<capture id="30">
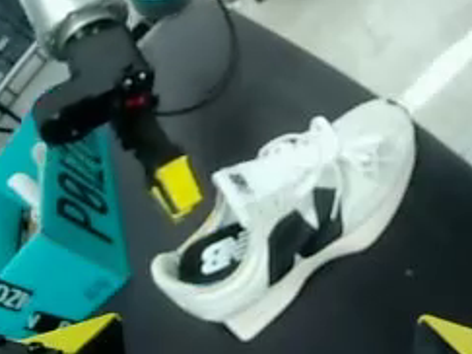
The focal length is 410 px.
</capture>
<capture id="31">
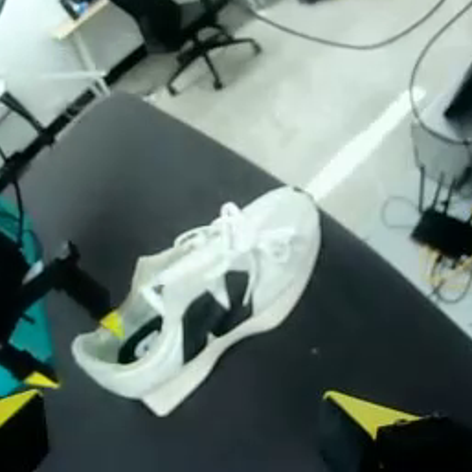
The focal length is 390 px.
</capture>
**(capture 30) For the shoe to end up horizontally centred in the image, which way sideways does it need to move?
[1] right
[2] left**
[2] left

